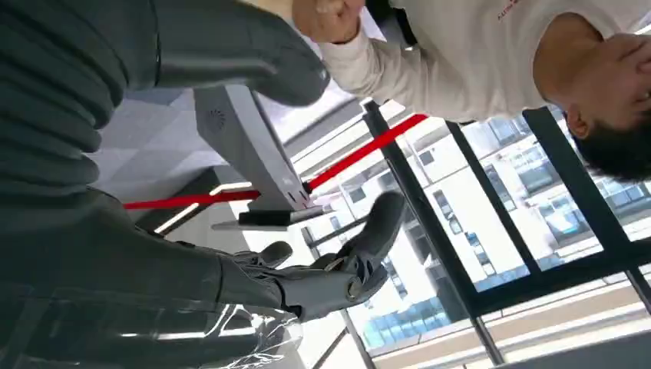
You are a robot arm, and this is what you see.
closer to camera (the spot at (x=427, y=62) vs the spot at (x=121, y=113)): The spot at (x=427, y=62)
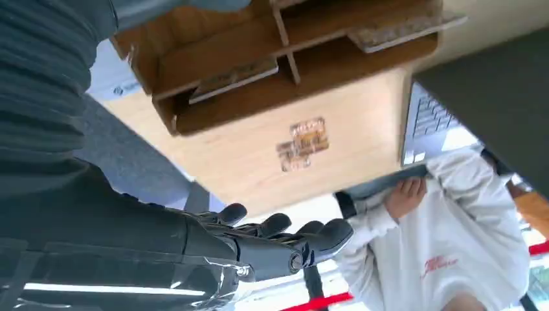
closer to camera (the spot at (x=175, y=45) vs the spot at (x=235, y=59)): The spot at (x=235, y=59)
